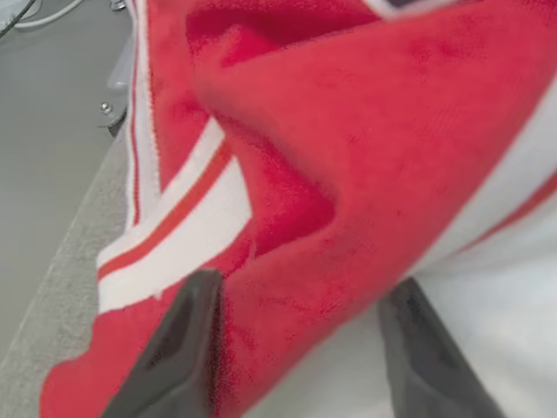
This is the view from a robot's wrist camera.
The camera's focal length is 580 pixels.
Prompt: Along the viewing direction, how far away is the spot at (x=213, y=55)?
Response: About 10.4 cm.

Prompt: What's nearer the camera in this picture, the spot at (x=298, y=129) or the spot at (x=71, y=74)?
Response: The spot at (x=298, y=129).

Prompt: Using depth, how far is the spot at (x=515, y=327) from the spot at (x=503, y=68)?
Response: About 4.4 cm.

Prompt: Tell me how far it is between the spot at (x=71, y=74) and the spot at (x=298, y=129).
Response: About 92.0 cm.

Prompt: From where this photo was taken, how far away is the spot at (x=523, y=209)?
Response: About 8.5 cm.

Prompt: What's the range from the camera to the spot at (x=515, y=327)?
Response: About 9.3 cm.

